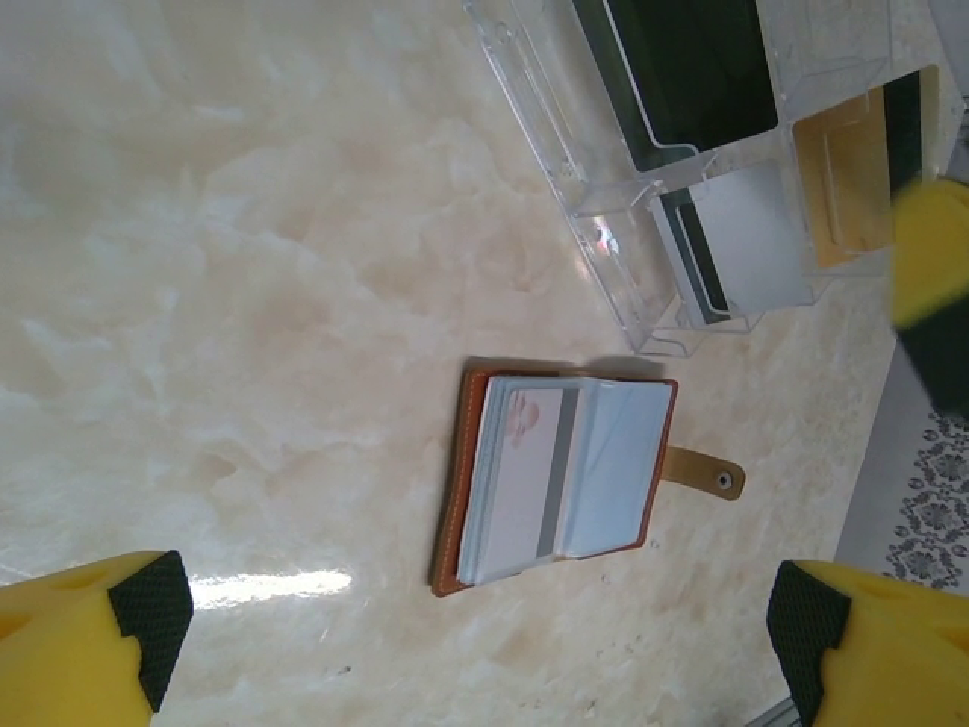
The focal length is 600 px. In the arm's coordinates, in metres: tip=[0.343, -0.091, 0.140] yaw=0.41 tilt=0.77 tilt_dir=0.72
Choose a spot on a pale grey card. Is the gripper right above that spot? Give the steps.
Pale grey card: pixel (742, 256)
Going straight down, the gripper lands at: (201, 407)
Error right in the picture ≈ 0.234 m
Error up in the picture ≈ 0.041 m
Picture right, in the arm's axes = (cos(yaw), sin(yaw)) = (cos(0.41), sin(0.41)) = (0.917, 0.399)
Picture up, in the arm's axes = (-sin(yaw), cos(yaw)) = (-0.399, 0.917)
Move = error right * picture right + error up * picture up = 0.234 * (0.917, 0.399) + 0.041 * (-0.399, 0.917) = (0.198, 0.131) m
New position = tip + move = (0.343, -0.091) + (0.198, 0.131) = (0.541, 0.040) m
Distance to move = sqrt(0.198^2 + 0.131^2) = 0.237 m
Lined up (within 0.02 m)? 0.237 >= 0.02, so no
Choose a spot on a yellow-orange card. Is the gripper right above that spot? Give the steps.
Yellow-orange card: pixel (839, 190)
Going straight down, the gripper lands at: (201, 407)
Error right in the picture ≈ 0.258 m
Error up in the picture ≈ 0.072 m
Picture right, in the arm's axes = (cos(yaw), sin(yaw)) = (cos(0.41), sin(0.41)) = (0.917, 0.399)
Picture up, in the arm's axes = (-sin(yaw), cos(yaw)) = (-0.399, 0.917)
Move = error right * picture right + error up * picture up = 0.258 * (0.917, 0.399) + 0.072 * (-0.399, 0.917) = (0.208, 0.169) m
New position = tip + move = (0.343, -0.091) + (0.208, 0.169) = (0.551, 0.078) m
Distance to move = sqrt(0.208^2 + 0.169^2) = 0.268 m
Lined up (within 0.02 m)? 0.268 >= 0.02, so no
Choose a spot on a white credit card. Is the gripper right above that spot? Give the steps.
White credit card: pixel (507, 485)
Going straight down, the gripper lands at: (201, 407)
Error right in the picture ≈ 0.124 m
Error up in the picture ≈ -0.059 m
Picture right, in the arm's axes = (cos(yaw), sin(yaw)) = (cos(0.41), sin(0.41)) = (0.917, 0.399)
Picture up, in the arm's axes = (-sin(yaw), cos(yaw)) = (-0.399, 0.917)
Move = error right * picture right + error up * picture up = 0.124 * (0.917, 0.399) + (-0.059) * (-0.399, 0.917) = (0.137, -0.005) m
New position = tip + move = (0.343, -0.091) + (0.137, -0.005) = (0.480, -0.096) m
Distance to move = sqrt(0.137^2 + (-0.005)^2) = 0.137 m
Lined up (within 0.02 m)? 0.137 >= 0.02, so no
